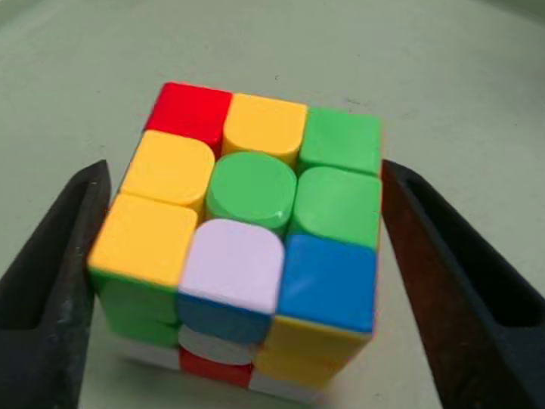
Quick one: the spot at column 25, row 164 nearer the lens than the spot at column 210, row 128? (Y/N)
Answer:
N
Now determine: the spot at column 277, row 32 or the spot at column 466, row 385, which is farther from the camera? Answer in a sentence.
Answer:
I'd go with the spot at column 277, row 32.
Need depth of the spot at column 152, row 17 from the camera. Tell me briefly.
Answer:
About 22.2 cm from the camera.
Given the spot at column 329, row 235 and the spot at column 38, row 32, return the one closer to the camera. Answer in a sentence.
Answer:
I'd say the spot at column 329, row 235.
